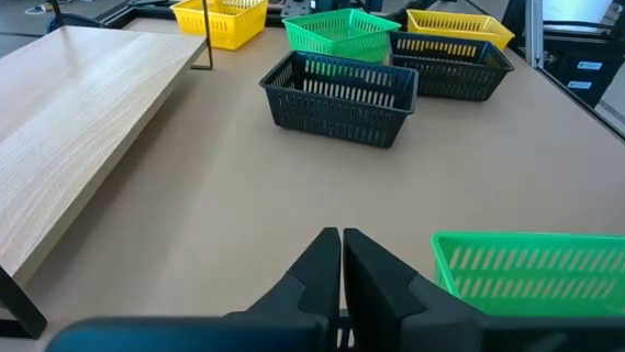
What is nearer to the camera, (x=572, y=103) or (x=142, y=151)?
(x=142, y=151)

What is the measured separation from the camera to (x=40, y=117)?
326 mm

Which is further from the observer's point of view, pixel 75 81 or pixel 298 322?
pixel 75 81

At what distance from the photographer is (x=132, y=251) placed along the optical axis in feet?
0.872

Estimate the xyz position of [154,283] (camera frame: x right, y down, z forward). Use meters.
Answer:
(-0.111, 0.075, 0.247)

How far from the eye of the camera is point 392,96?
1.580 ft

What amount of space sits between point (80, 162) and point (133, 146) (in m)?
0.089

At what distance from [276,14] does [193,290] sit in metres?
0.673

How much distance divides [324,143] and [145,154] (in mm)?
187

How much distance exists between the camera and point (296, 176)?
1.137ft

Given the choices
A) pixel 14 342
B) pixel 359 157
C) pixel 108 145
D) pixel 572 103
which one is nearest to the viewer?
pixel 14 342

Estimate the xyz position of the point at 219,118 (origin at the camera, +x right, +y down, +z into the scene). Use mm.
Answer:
(-112, -69, 427)

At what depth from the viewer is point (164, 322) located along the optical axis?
0.034 m

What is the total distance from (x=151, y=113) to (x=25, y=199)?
140 mm

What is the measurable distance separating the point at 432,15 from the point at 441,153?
46.3 cm

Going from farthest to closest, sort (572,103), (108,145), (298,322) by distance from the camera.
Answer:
(572,103), (108,145), (298,322)

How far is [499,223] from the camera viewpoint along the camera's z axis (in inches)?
12.43

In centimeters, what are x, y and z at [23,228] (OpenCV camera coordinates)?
(-18.5, 3.3, 22.3)

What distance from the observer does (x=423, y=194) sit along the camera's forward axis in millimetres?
339

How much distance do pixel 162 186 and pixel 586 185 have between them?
1.392 ft

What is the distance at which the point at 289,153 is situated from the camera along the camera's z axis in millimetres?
377

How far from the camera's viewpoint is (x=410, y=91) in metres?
0.429

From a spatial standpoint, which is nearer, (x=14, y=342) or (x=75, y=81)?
(x=14, y=342)
